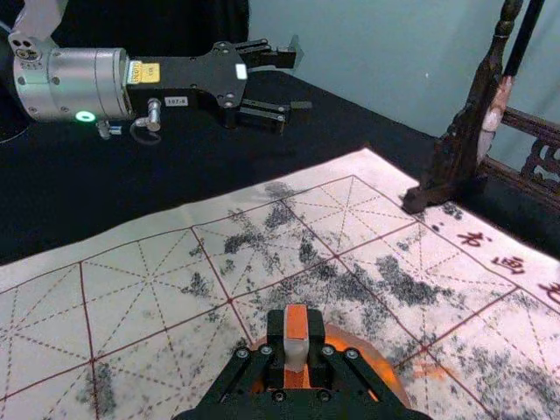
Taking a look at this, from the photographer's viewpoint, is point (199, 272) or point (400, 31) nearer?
point (199, 272)

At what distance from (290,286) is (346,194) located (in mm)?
142

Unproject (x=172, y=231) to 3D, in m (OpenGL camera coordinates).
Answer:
(-0.100, -0.020, -0.328)

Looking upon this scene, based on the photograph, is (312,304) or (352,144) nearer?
(312,304)

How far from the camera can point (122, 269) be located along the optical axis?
0.946ft

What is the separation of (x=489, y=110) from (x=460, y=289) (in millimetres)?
144

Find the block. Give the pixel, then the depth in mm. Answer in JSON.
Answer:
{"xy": [297, 347], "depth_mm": 146}

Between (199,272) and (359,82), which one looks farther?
(359,82)

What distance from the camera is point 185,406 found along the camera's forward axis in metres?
0.202

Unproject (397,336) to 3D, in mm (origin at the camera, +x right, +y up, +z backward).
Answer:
(82, -86, -234)

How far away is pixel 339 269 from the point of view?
0.286 meters

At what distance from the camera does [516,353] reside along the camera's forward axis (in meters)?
0.220

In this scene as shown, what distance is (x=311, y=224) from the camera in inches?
13.14

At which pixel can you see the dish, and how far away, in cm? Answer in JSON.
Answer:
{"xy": [385, 366], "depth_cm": 20.1}

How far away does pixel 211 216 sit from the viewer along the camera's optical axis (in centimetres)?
34.5

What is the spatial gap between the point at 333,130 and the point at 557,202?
0.299 metres

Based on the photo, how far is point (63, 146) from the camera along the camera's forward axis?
0.468 metres

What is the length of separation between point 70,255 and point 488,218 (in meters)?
0.389

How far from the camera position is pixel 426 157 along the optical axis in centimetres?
42.9
